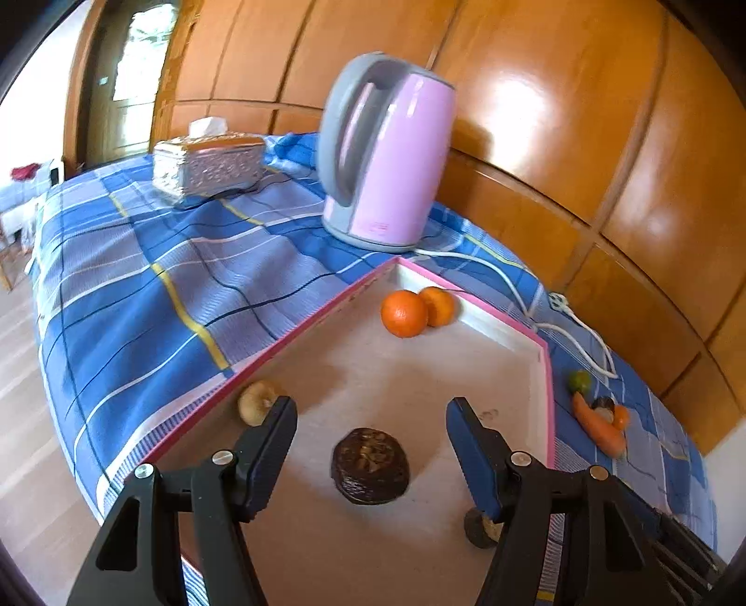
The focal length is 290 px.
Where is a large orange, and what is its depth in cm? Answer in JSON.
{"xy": [402, 310], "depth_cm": 22.6}
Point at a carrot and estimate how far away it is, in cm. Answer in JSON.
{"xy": [599, 432], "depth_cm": 21.8}
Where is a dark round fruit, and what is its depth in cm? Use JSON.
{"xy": [369, 461], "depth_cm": 12.7}
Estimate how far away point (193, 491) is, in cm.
5.5
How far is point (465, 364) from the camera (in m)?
0.243
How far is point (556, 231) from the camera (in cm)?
40.8
